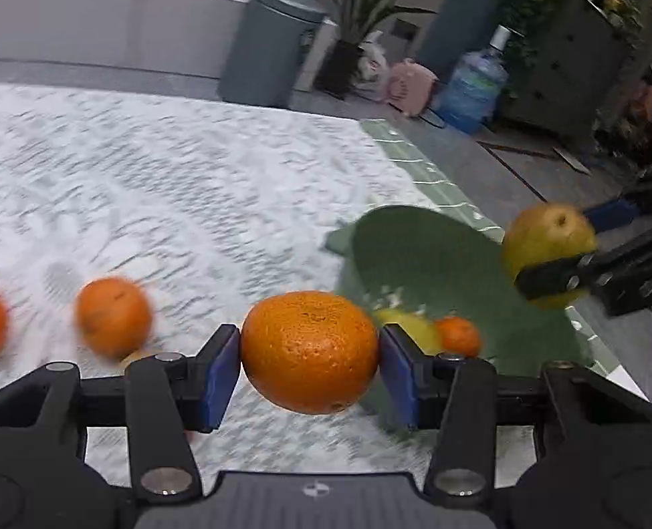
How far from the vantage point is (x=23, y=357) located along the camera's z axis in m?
0.24

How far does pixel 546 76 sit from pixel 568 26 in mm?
344

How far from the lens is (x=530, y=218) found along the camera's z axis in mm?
267

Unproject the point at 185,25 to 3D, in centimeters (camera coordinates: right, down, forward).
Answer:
(-46.1, -77.8, 145.4)

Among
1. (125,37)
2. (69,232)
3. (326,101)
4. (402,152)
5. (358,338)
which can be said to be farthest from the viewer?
(326,101)

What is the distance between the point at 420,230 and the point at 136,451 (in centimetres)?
35.5

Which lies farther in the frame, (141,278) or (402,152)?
(402,152)

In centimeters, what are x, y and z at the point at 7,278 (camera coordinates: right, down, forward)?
(-20.5, 1.4, 27.5)

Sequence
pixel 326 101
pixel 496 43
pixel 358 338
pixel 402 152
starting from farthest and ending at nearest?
pixel 496 43, pixel 326 101, pixel 402 152, pixel 358 338

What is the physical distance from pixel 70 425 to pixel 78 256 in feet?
0.90

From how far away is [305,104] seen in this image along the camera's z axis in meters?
1.84

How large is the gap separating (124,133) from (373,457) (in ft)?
1.22

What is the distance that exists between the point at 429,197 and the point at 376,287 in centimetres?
25.2

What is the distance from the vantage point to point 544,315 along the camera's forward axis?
383 mm

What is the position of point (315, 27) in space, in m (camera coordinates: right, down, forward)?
(-0.029, -0.750, 1.455)

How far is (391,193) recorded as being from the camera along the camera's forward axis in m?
0.59

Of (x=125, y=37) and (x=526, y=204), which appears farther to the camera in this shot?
(x=526, y=204)

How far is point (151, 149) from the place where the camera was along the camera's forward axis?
1.484ft

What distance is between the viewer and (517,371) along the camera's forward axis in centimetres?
38.2

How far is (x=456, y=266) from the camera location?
16.67 inches

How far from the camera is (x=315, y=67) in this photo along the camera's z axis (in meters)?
1.86

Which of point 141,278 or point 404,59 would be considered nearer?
point 141,278

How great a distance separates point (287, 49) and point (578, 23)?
2.04m
